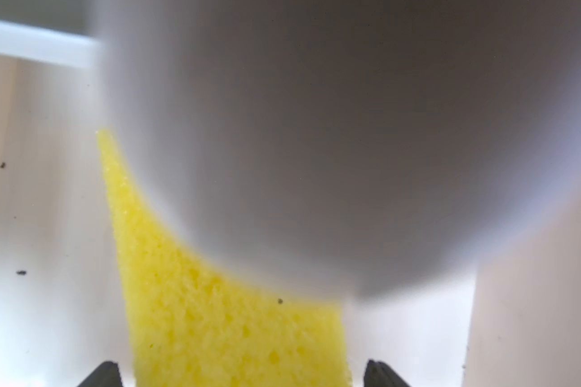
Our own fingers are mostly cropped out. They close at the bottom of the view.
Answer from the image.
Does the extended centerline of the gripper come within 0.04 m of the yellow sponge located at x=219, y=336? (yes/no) Yes
